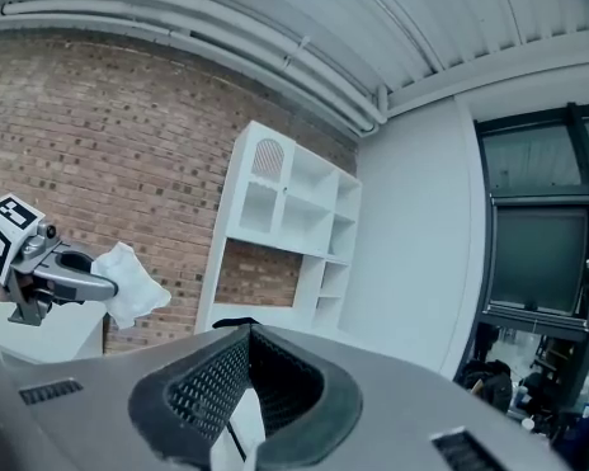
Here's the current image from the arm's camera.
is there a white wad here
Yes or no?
yes
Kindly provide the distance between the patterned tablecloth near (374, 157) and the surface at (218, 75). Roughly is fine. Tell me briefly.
This photo doesn't show any patterned tablecloth.
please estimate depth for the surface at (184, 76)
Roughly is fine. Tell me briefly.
The depth at the surface at (184, 76) is 0.95m.
